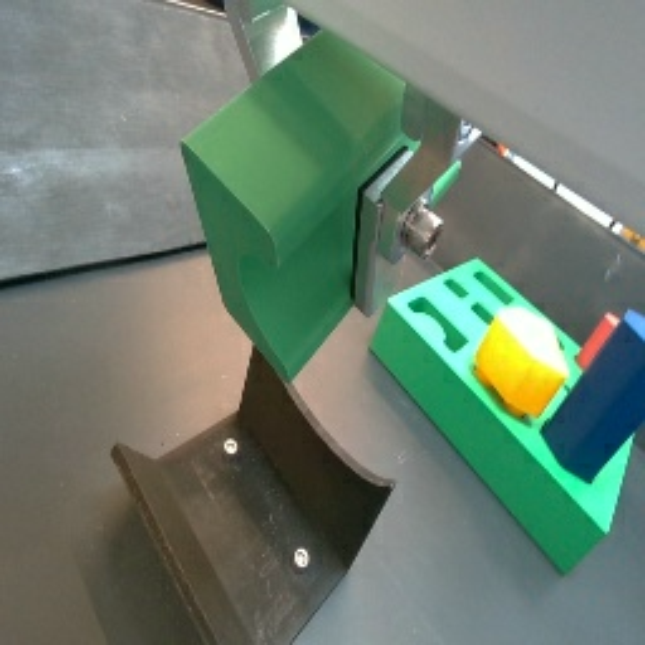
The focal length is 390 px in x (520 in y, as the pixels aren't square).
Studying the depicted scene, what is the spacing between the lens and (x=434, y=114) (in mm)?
106

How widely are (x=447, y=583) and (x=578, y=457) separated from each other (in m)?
0.14

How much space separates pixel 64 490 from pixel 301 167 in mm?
218

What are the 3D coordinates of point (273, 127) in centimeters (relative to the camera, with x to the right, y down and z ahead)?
(-1.3, -4.6, 12.2)

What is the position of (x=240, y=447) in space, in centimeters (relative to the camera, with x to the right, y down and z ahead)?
(-5.4, 6.8, 28.6)

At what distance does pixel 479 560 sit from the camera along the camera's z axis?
30.5 cm

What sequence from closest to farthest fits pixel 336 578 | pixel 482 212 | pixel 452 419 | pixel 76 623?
pixel 76 623
pixel 336 578
pixel 452 419
pixel 482 212

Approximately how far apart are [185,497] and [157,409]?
0.212 feet

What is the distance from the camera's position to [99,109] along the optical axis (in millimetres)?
369

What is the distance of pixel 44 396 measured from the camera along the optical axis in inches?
10.49

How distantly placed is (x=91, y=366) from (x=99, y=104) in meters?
0.20

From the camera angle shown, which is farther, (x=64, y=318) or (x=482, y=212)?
(x=482, y=212)

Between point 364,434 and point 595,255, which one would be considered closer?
point 364,434

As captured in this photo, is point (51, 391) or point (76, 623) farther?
point (51, 391)

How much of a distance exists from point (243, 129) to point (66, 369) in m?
0.24

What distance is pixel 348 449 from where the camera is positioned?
1.083 feet

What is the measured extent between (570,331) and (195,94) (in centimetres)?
52.7

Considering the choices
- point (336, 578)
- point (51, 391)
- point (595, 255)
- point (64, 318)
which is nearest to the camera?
point (336, 578)

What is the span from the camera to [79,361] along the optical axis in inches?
11.53

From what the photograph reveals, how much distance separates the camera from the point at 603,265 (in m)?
0.50

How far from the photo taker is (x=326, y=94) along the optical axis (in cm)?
12.8

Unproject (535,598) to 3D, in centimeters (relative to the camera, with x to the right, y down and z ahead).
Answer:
(17.0, 16.0, 30.0)

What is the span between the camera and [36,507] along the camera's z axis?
22.4 centimetres
